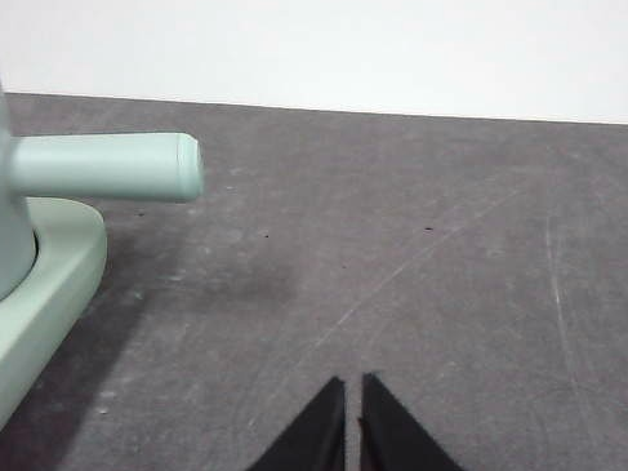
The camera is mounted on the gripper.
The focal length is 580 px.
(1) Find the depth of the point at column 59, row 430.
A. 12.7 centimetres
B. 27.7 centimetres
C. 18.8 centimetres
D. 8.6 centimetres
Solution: B
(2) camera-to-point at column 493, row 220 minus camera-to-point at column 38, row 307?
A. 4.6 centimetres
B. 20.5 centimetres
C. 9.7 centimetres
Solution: B
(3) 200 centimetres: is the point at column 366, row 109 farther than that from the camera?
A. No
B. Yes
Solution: A
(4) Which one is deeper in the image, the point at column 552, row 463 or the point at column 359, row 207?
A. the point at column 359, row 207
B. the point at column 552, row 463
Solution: A
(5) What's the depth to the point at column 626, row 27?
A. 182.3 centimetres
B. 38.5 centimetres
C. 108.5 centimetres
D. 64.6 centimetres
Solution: D
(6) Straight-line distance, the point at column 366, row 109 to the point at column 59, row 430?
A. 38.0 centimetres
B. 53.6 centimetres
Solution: B
